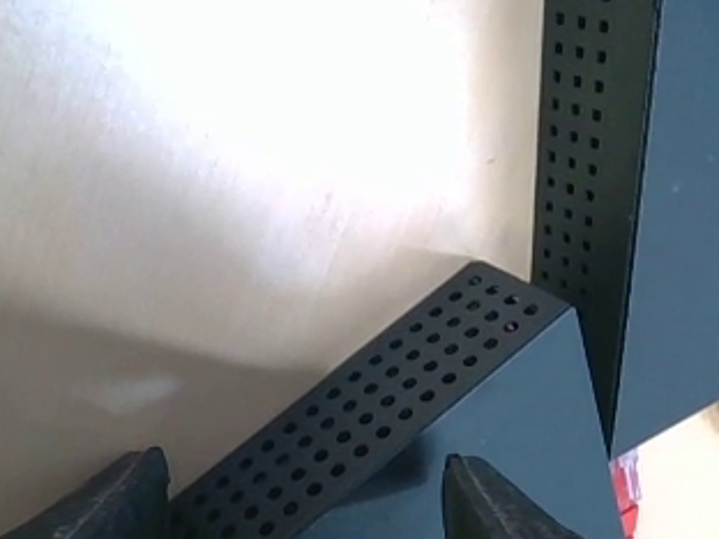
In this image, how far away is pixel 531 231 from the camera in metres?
0.182

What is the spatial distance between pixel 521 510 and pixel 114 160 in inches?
2.85

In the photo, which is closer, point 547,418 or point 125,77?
point 125,77

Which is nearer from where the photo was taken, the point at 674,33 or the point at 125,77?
the point at 125,77

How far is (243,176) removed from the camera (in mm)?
139

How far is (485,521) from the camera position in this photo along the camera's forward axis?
0.372 ft

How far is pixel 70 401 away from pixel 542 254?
0.096 meters

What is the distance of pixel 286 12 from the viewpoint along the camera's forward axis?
13.5 centimetres

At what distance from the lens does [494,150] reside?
16.9cm

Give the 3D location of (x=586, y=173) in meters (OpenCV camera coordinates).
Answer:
(0.041, -0.017, 0.166)

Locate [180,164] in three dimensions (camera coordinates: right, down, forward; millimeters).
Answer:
(-26, -15, 133)

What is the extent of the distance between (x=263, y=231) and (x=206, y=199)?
1.2 centimetres

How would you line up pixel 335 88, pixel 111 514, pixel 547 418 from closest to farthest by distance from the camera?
pixel 111 514 < pixel 335 88 < pixel 547 418

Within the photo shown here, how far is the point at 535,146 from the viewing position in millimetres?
175

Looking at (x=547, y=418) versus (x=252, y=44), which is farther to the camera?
(x=547, y=418)

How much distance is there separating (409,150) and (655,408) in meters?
0.078

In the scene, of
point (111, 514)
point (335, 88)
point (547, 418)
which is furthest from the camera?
point (547, 418)

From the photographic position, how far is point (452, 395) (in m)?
0.153

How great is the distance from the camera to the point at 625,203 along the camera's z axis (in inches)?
6.31

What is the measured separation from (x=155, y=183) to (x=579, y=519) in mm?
110

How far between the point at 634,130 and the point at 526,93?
2.3 centimetres

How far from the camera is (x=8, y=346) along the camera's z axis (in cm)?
12.6

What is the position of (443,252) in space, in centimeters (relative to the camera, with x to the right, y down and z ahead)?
(1.6, -0.3, 17.0)
